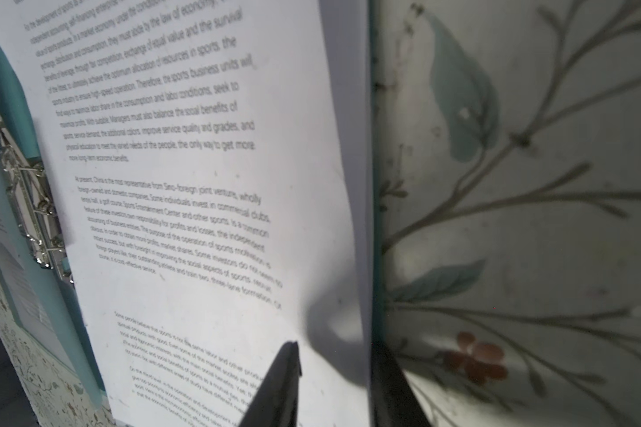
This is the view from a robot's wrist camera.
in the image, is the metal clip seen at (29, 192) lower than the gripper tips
no
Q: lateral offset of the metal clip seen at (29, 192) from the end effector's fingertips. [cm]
left by 18.4 cm
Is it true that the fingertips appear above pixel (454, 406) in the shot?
yes
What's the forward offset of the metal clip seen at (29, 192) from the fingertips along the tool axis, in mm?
about 102 mm
